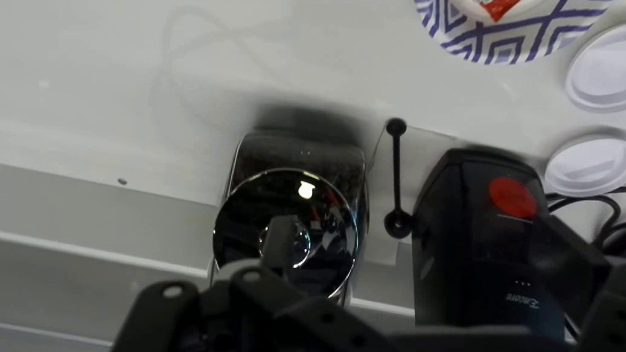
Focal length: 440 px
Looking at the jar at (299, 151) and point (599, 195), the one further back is point (599, 195).
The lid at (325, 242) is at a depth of thirty-eight centimetres.
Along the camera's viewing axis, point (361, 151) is forty-six centimetres out.
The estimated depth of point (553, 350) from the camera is nine centimetres.
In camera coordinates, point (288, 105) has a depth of forty-eight centimetres.
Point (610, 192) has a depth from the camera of fifty centimetres.
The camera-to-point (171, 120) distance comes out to fifty-two centimetres.
